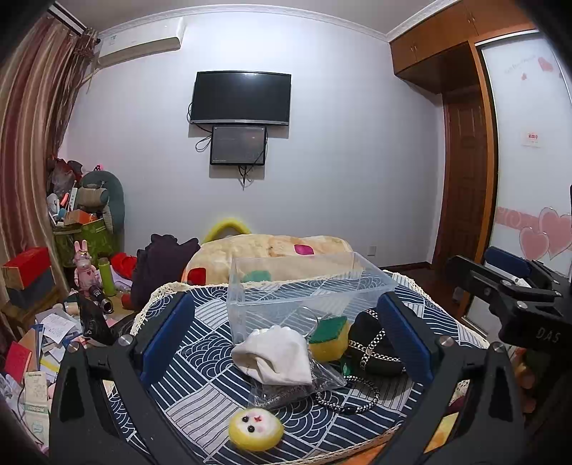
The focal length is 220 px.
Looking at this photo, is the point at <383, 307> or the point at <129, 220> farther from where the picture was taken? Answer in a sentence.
From the camera's viewpoint, the farther of the point at <383, 307> and the point at <129, 220> is the point at <129, 220>.
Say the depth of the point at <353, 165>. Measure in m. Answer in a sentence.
The point at <353, 165> is at a depth of 1.73 m.
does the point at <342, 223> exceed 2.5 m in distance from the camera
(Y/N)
N
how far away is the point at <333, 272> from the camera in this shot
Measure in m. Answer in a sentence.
The z-distance from the camera to the point at <333, 272> is 0.46 m.
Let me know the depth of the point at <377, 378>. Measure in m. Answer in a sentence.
The depth of the point at <377, 378> is 0.20 m.
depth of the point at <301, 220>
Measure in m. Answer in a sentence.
The point at <301, 220> has a depth from the camera of 1.76 m.
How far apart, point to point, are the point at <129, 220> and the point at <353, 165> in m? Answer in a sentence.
Taking depth into account, the point at <129, 220> and the point at <353, 165> are 1.91 m apart.
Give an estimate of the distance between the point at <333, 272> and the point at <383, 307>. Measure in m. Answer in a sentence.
Between the point at <333, 272> and the point at <383, 307>, the distance is 0.36 m.
